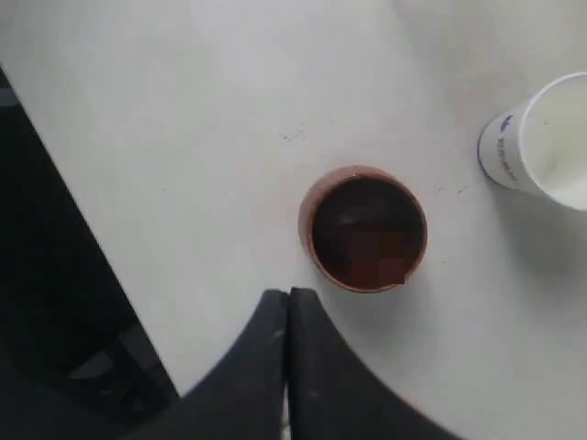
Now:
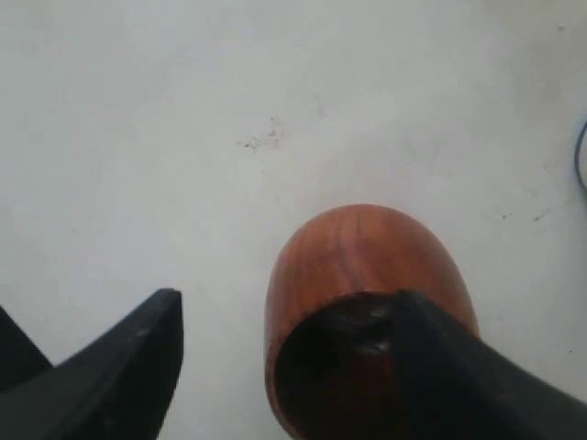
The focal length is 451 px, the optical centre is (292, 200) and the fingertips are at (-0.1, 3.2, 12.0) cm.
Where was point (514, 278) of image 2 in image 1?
[449, 232]
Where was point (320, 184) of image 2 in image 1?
[329, 162]
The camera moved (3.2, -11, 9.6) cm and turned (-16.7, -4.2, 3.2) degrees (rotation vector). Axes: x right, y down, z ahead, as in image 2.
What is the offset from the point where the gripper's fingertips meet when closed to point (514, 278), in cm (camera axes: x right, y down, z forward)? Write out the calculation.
Same point in image 1: (449, 232)
Lens distortion: small
Without the rotation = (449, 232) rotated by (16.7, 4.2, -3.2) degrees = (490, 87)
Shift in y = 87 - 278 = -191 px
Pixels from centre = 87 - 200 = -113 px
Depth = (focal length * move down - pixels from centre * move ahead) / shift = (451 * (-11) - (-113) * 9.6) / (-191) = (-4961 - (-1084.8)) / (-191) = -3876.2 / (-191) = 20.3 cm
Right of the camera = (x - centre x) * depth / focal length = (514 - 292) * 20.3 / 451 = 10.0 cm
Down from the camera = (y - centre y) * depth / focal length = (278 - 200) * 20.3 / 451 = 3.5 cm
Offset = (right, down, depth) - fingertips = (10.0, 3.5, 20.3) - (-0.1, 3.2, 12.0) = (10.1, 0.3, 8.3) cm
If I closed now, would that point be between the fingertips? no
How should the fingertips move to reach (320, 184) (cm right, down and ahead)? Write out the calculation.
Same point in image 1: (329, 162)
Lens distortion: small
Without the rotation = (329, 162) rotated by (16.7, 4.2, -3.2) degrees = (360, 18)
Shift in y = 18 - 184 = -166 px
Pixels from centre = 18 - 200 = -182 px
Depth = (focal length * move down - pixels from centre * move ahead) / shift = (451 * (-11) - (-182) * 9.6) / (-166) = (-4961 - (-1747.2)) / (-166) = -3213.8 / (-166) = 19.4 cm
Right of the camera = (x - centre x) * depth / focal length = (320 - 292) * 19.4 / 451 = 1.2 cm
Down from the camera = (y - centre y) * depth / focal length = (184 - 200) * 19.4 / 451 = -0.7 cm
Offset = (right, down, depth) - fingertips = (1.2, -0.7, 19.4) - (-0.1, 3.2, 12.0) = (1.3, -3.9, 7.4) cm
If I closed now, would that point be between the fingertips? no
